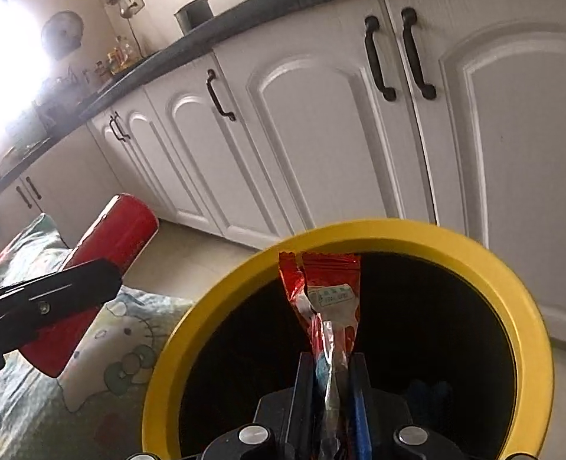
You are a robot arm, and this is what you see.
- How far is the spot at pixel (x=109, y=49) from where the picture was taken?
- 76.1 in
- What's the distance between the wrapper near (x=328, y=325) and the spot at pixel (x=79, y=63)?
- 96.2 in
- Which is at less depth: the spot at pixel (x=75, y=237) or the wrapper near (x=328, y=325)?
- The wrapper near (x=328, y=325)
